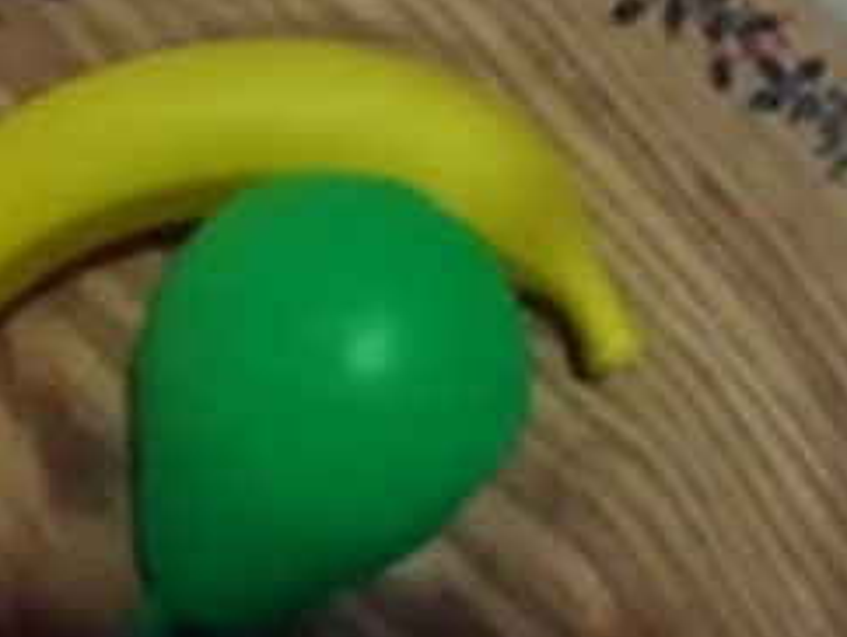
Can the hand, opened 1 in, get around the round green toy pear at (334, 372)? No.
